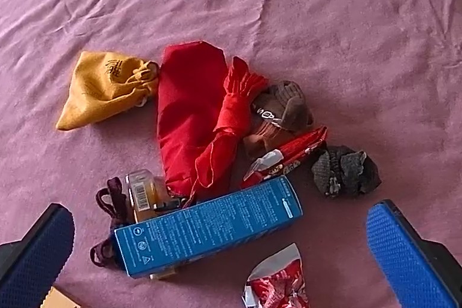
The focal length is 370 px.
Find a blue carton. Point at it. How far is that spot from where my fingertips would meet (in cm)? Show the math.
Where the fingertips would meet: pixel (224, 202), depth ≈ 12.9 cm
Blue carton: pixel (208, 230), depth ≈ 32.0 cm
Ahead = object depth - fingertip depth = 32.0 - 12.9 = 19.1 cm
Right of the fingertips ≈ -1.3 cm
Down from the fingertips ≈ 8.1 cm
Distance = sqrt(ahead^2 + right^2 + down^2) = sqrt(19.1^2 + (-1.3)^2 + 8.1^2) = 20.8 cm
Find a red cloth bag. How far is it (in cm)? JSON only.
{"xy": [193, 113], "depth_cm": 42.0}
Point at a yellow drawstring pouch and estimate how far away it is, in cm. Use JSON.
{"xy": [103, 89], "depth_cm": 44.7}
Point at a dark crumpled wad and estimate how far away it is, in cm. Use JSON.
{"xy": [346, 173], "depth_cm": 35.2}
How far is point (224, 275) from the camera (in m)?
0.35
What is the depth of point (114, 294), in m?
0.35
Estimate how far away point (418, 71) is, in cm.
45.4
